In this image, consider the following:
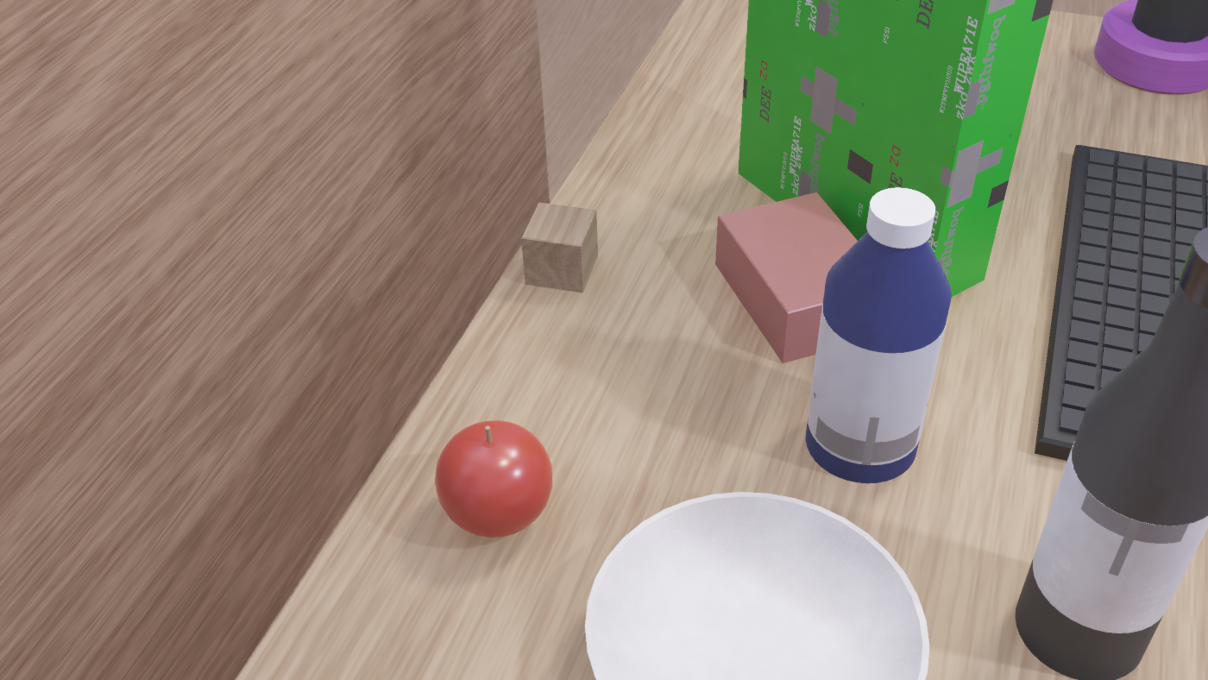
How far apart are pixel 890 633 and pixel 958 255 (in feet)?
0.886

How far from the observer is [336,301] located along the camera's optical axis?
960 mm

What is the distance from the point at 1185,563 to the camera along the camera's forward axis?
50.7 centimetres

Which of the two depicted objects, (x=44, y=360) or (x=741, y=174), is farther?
(x=741, y=174)

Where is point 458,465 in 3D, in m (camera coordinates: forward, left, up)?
(0.599, 0.072, -0.062)

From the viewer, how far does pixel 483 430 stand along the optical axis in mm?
611

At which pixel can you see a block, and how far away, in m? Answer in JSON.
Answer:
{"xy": [560, 247], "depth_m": 0.751}

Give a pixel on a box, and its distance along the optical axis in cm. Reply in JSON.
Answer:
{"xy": [783, 267], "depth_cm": 72.2}

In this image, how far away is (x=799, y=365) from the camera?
719 mm

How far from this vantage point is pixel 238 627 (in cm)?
92.5

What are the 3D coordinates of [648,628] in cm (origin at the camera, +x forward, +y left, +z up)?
(57.7, -2.1, -13.8)

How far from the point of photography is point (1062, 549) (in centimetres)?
52.3

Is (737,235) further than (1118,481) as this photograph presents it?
Yes

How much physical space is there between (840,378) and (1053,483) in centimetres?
14.0

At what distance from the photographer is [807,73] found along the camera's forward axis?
753mm

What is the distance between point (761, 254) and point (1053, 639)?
0.283m

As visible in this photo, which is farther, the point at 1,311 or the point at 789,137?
the point at 789,137

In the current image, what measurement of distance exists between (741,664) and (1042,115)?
54.3cm

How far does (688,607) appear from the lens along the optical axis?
0.590 metres
